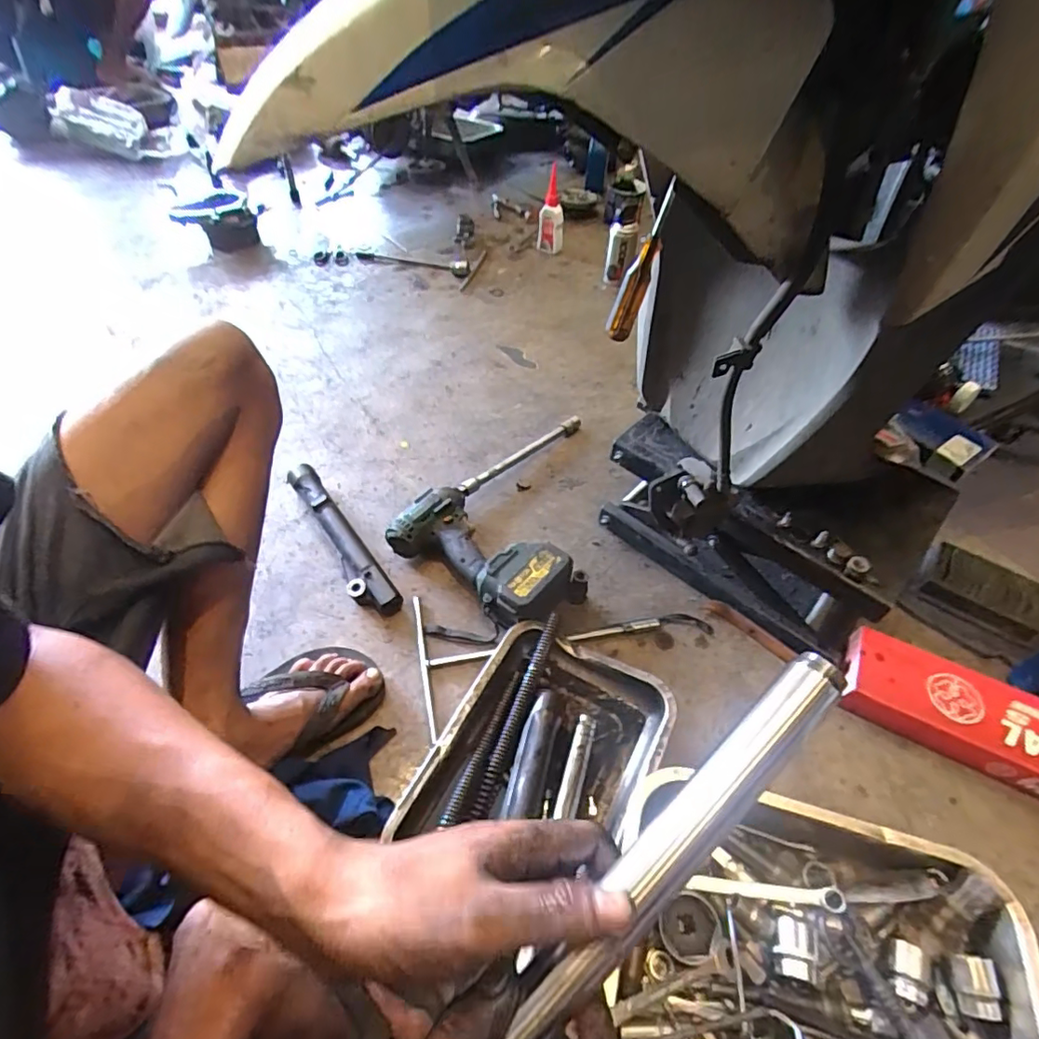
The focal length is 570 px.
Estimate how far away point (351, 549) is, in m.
0.796
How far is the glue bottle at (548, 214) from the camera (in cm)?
129.3
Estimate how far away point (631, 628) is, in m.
0.739
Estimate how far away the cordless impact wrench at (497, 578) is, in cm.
77.8
